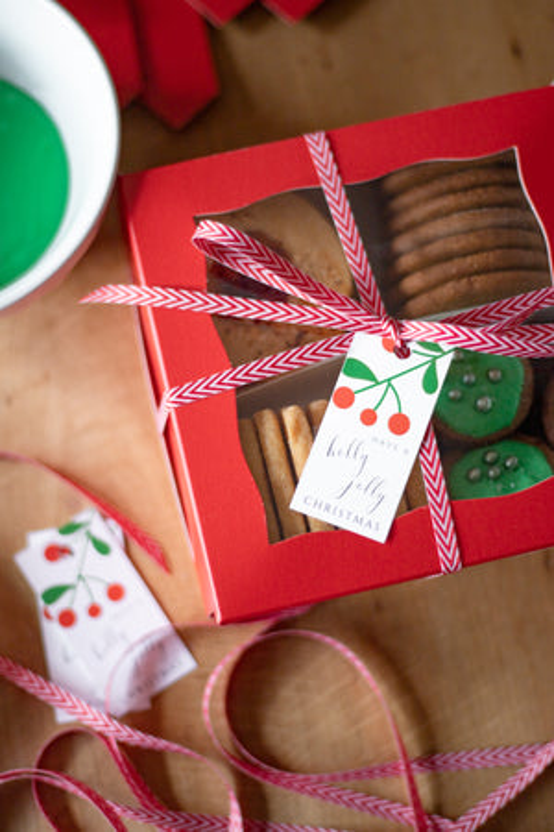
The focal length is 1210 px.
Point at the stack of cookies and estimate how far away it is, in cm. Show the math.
Pixel: (281, 463)
Edges: (279, 409), (283, 538)
Span in the image = sqrt((283 - 279)^2 + (538 - 409)^2) = 129 px
Actual span ≈ 5.4 cm
Depth = focal length * actual span / span in the image = 1210 * 5.4 / 129 = 50.7 cm
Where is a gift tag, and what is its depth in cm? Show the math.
Pixel: (372, 435)
Edges: (335, 524), (412, 342)
Span in the image = sqrt((412 - 335)^2 + (524 - 342)^2) = 198 px
Actual span ≈ 8.2 cm
Depth = focal length * actual span / span in the image = 1210 * 8.2 / 198 = 50.1 cm
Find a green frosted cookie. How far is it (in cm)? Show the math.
Pixel: (484, 396)
Edges: (438, 429), (529, 363)
Span in the image = sqrt((529 - 438)^2 + (429 - 363)^2) = 112 px
Actual span ≈ 4.7 cm
Depth = focal length * actual span / span in the image = 1210 * 4.7 / 112 = 50.8 cm
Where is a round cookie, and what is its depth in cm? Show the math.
Pixel: (300, 250)
Edges: (242, 363), (307, 200)
Span in the image = sqrt((307 - 242)^2 + (363 - 200)^2) = 175 px
Actual span ≈ 7.4 cm
Depth = focal length * actual span / span in the image = 1210 * 7.4 / 175 = 51.2 cm
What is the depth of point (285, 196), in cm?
51.8
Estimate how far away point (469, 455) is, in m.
0.509
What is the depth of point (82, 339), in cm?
59.0
